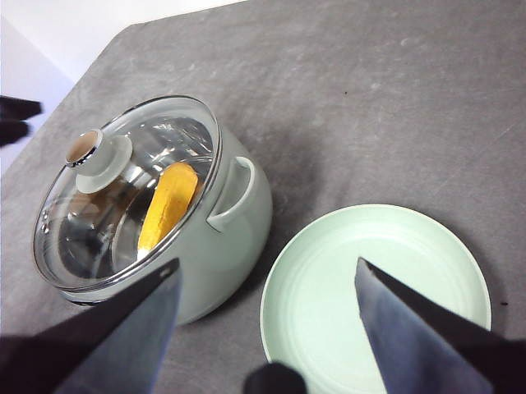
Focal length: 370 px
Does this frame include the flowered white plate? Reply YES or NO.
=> NO
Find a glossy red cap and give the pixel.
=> not in the image
